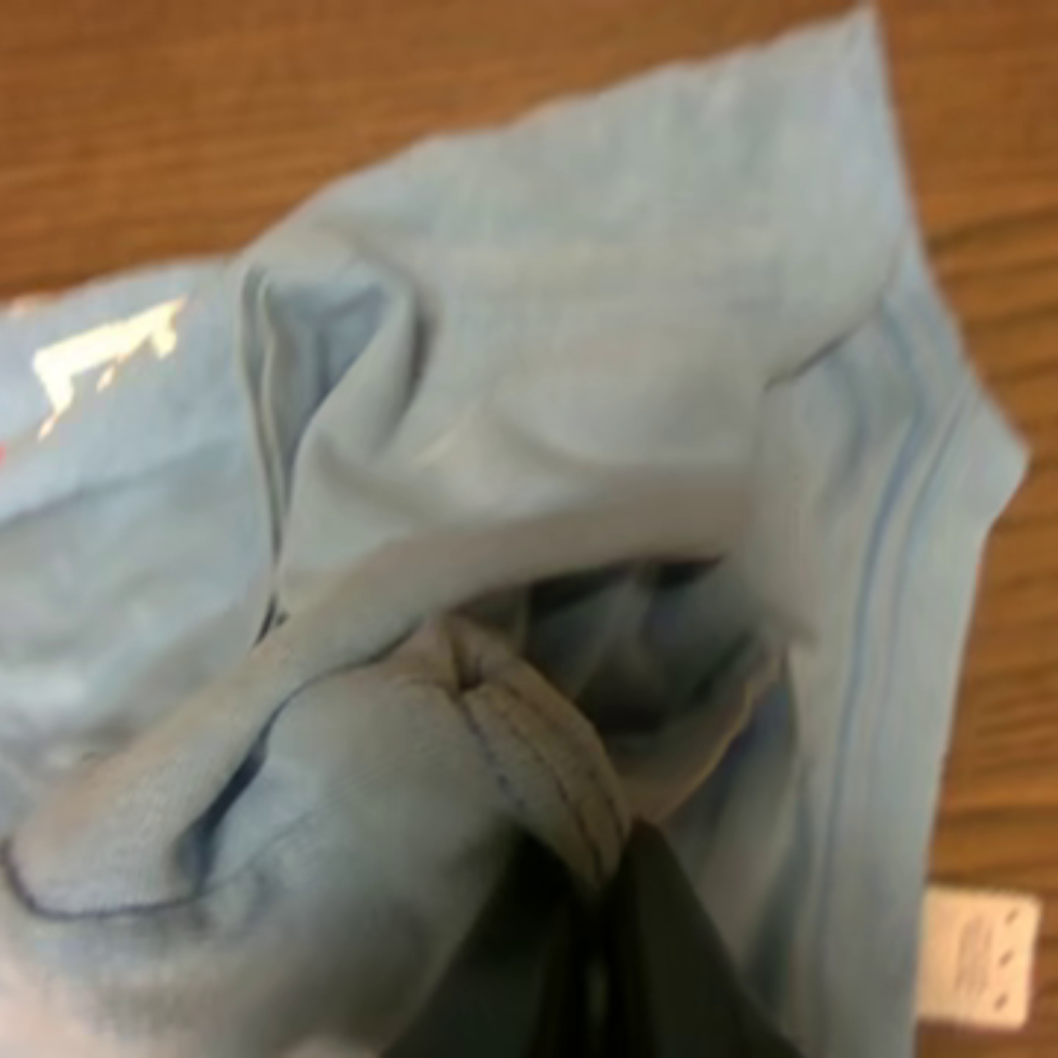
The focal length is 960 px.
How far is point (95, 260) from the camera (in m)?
0.20
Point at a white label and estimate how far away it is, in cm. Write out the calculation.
Pixel: (983, 924)
Opposite edges: (922, 954), (1034, 963)
Size in pixels = sqrt((1034 - 922)^2 + (963 - 954)^2) = 112 px
Physical size ≈ 2.3 cm
Distance = focal length * physical size / size in pixels = 960 * 2.3 / 112 = 19.7 cm
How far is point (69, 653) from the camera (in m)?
0.19
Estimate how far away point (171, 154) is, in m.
0.20
